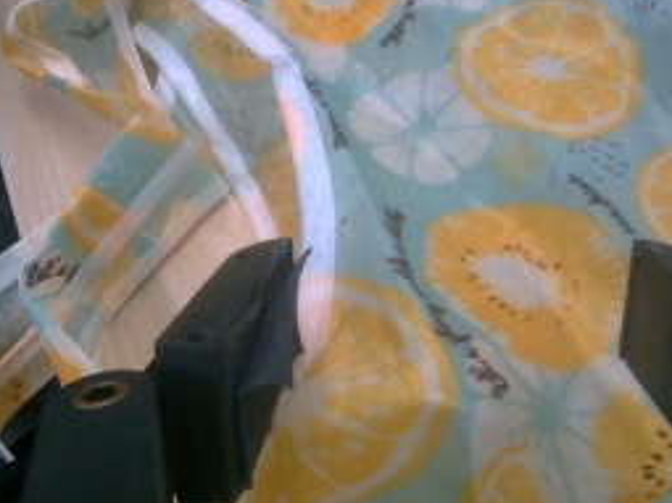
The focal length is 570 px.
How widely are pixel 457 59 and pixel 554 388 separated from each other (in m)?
0.10

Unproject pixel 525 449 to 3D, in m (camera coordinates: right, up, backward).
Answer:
(0.047, -0.049, -0.138)

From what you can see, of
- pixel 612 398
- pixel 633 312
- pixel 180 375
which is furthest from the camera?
pixel 612 398

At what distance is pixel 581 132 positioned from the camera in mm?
153

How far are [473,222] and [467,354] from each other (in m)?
0.04

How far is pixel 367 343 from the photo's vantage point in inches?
5.86

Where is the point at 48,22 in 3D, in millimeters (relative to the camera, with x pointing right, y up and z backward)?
(-99, 80, -210)

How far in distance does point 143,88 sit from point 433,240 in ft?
0.40

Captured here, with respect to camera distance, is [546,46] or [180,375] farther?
[546,46]

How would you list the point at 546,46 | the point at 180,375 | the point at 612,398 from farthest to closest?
the point at 546,46 → the point at 612,398 → the point at 180,375

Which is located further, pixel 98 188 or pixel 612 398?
pixel 98 188

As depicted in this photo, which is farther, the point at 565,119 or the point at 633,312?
the point at 565,119

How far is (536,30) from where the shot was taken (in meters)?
0.16

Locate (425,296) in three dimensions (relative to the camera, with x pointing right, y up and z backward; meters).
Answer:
(0.024, -0.012, -0.151)

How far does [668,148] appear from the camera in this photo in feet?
0.48

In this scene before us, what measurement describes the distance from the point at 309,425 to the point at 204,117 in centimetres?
11.0

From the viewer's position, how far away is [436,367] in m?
0.14

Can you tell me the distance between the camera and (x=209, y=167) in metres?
0.19

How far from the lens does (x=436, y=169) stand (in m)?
0.16

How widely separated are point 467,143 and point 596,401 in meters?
0.08

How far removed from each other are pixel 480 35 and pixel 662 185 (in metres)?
0.07

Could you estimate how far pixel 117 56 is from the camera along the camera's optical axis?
217mm

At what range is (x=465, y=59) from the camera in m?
0.17
